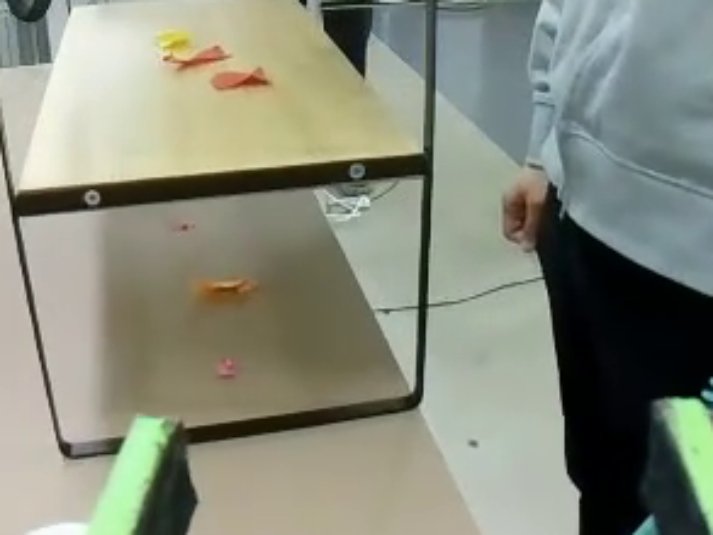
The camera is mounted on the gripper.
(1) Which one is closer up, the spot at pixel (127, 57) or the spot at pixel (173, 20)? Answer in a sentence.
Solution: Comparing how far the spot at pixel (127, 57) and the spot at pixel (173, 20) are from the camera, the nearer is the spot at pixel (127, 57).
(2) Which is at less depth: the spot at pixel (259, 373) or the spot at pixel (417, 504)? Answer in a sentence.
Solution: Of the two, the spot at pixel (259, 373) and the spot at pixel (417, 504), the one nearest the camera is the spot at pixel (417, 504).
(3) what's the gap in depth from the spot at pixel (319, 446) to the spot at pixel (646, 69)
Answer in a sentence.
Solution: The range offset of the spot at pixel (646, 69) beyond the spot at pixel (319, 446) is 119 mm.
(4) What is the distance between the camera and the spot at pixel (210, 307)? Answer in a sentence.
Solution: The range from the camera to the spot at pixel (210, 307) is 617 mm.
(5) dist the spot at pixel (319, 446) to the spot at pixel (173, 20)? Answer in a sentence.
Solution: The direct distance between the spot at pixel (319, 446) and the spot at pixel (173, 20) works out to 385 mm.
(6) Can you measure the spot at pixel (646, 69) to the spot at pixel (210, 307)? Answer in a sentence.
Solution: As the crow flies, the spot at pixel (646, 69) to the spot at pixel (210, 307) is 358 mm.
